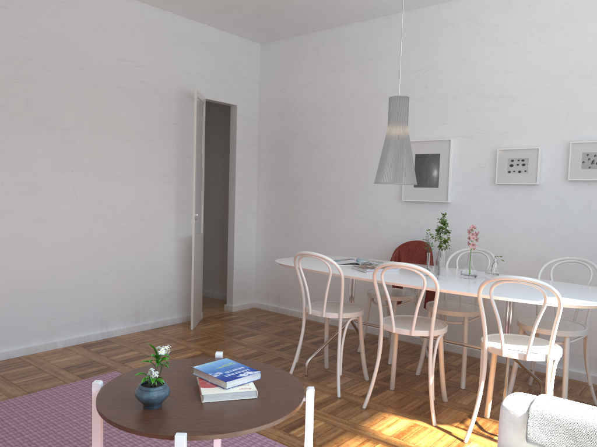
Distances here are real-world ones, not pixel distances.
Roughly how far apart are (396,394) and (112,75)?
3.37 metres

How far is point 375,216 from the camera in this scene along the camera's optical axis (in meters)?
4.78

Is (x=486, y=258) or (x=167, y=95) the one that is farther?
(x=167, y=95)

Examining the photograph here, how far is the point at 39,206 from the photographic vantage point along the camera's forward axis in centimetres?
395

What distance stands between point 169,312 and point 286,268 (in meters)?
1.30

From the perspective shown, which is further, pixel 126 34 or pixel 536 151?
pixel 126 34

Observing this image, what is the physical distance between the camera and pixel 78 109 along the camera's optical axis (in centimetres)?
412

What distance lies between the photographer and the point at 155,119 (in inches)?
184

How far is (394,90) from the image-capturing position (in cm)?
461

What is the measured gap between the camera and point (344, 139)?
4.97m

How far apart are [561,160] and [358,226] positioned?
183 centimetres

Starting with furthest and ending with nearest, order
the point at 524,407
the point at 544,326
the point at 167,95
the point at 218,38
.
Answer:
the point at 218,38 → the point at 167,95 → the point at 544,326 → the point at 524,407

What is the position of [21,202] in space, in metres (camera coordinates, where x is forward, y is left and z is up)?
(3.84, 2.06, 0.23)

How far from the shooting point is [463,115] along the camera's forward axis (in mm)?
4219

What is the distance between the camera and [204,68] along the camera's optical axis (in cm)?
507

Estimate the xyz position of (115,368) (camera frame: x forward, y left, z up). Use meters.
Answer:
(3.69, 1.31, -0.97)

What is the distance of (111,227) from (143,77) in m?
1.35

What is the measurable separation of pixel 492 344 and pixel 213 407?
5.98 ft

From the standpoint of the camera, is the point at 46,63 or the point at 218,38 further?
the point at 218,38

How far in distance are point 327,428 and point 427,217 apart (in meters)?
2.23

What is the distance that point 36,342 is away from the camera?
4.00 metres

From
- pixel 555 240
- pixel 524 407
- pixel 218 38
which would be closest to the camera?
pixel 524 407

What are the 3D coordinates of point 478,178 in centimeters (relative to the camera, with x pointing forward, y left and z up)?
(416, -145, 44)
